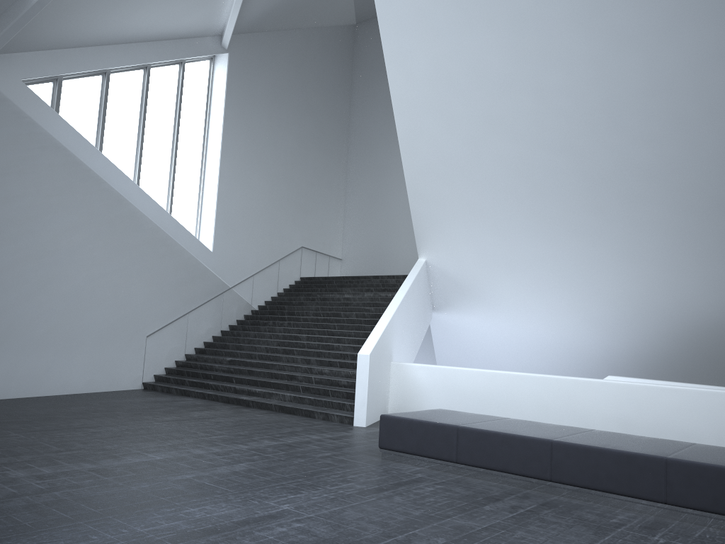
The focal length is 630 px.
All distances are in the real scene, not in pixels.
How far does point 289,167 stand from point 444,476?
15936 millimetres

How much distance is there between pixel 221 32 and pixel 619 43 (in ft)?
39.3

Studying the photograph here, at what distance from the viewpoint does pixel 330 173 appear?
2467 centimetres

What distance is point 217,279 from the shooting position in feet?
59.0

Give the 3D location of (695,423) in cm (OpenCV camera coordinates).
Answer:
(491, 223, 925)

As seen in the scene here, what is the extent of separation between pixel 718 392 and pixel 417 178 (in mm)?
7719

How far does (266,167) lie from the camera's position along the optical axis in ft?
66.6

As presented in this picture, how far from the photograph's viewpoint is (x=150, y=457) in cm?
741

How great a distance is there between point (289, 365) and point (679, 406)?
7.97 m

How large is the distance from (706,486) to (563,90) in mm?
6845

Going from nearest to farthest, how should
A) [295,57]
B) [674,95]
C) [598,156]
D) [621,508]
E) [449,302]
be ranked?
[621,508] < [674,95] < [598,156] < [449,302] < [295,57]

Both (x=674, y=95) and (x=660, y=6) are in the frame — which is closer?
(x=660, y=6)

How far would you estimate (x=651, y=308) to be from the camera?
1287 centimetres

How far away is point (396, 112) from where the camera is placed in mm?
13345

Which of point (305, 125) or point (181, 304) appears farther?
point (305, 125)

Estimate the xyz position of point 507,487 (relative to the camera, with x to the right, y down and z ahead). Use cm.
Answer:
(160, 237, 690)

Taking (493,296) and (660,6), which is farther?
(493,296)

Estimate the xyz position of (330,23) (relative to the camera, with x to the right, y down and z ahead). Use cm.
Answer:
(-123, -949, 2395)

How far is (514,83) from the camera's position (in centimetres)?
1098

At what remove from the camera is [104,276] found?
1410 centimetres

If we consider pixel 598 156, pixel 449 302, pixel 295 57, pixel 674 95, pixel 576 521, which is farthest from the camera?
pixel 295 57

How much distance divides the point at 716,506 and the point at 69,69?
13539 mm

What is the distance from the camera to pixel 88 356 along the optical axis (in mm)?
13718
